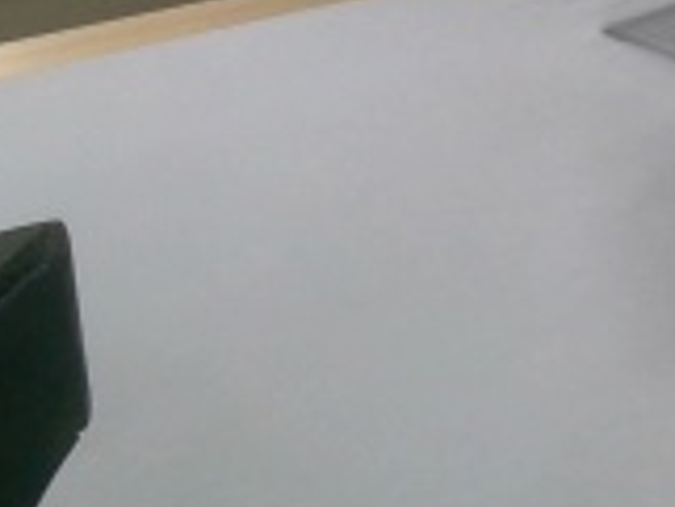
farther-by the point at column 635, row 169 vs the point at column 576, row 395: 10.2 centimetres
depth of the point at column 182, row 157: 36.2 centimetres
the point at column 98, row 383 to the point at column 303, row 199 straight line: 10.9 centimetres
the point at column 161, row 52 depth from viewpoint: 44.4 centimetres
